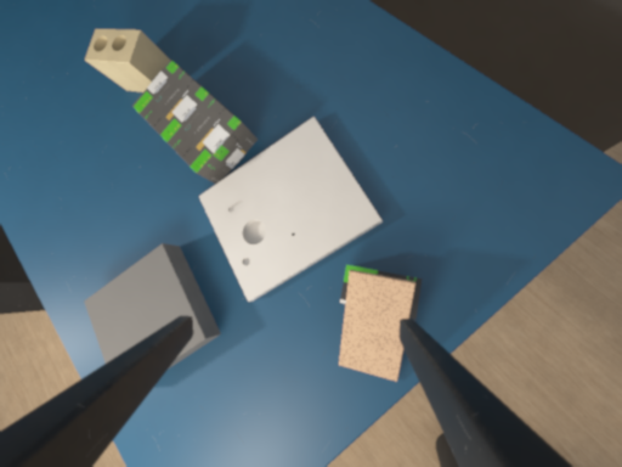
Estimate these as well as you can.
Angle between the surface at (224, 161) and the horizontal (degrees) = 90
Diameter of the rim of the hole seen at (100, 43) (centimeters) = 2.4
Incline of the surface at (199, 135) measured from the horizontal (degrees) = 0
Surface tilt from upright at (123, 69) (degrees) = 0
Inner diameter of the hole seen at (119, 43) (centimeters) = 2.4
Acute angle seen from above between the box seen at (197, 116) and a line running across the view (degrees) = 44
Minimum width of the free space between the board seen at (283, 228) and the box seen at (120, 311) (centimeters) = 5.6
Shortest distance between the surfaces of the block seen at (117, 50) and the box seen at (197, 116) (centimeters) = 2.3
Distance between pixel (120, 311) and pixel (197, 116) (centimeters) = 26.4
